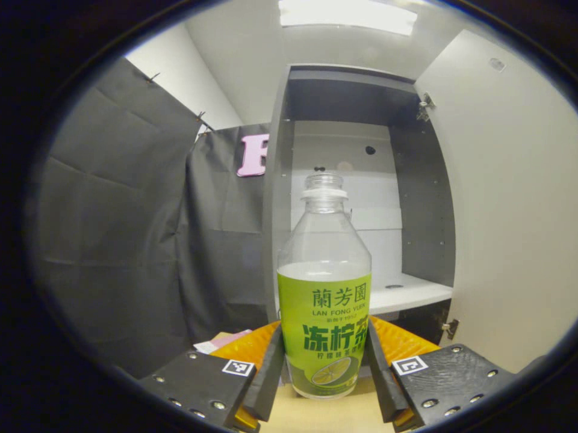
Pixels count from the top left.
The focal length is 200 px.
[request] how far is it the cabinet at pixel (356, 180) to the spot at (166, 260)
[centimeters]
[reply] 101.3 cm
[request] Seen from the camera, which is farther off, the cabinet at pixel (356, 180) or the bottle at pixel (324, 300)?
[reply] The cabinet
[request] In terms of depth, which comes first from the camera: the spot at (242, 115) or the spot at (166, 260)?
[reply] The spot at (166, 260)
